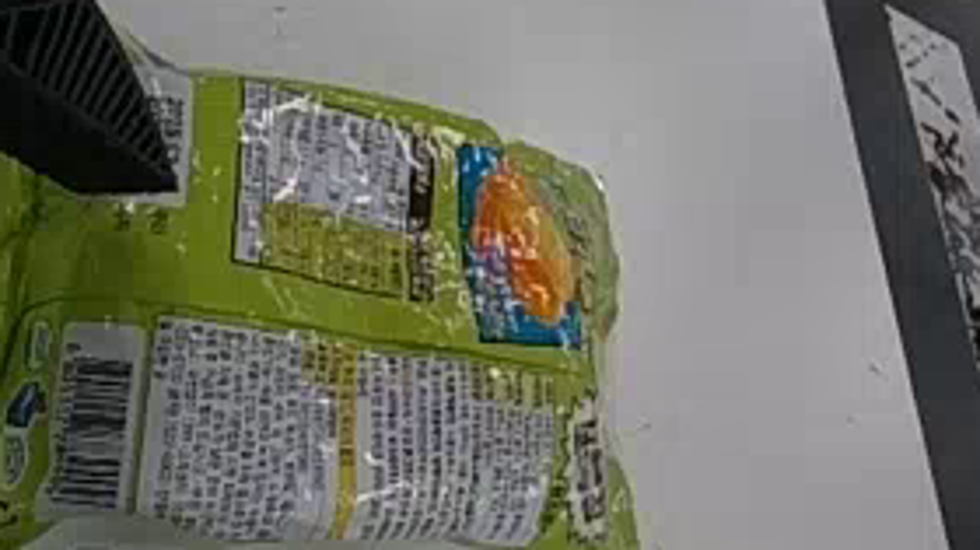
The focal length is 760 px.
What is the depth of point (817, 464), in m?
0.38
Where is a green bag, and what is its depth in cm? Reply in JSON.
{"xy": [274, 355], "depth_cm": 20.7}
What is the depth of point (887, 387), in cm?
43.2
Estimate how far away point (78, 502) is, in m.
0.18
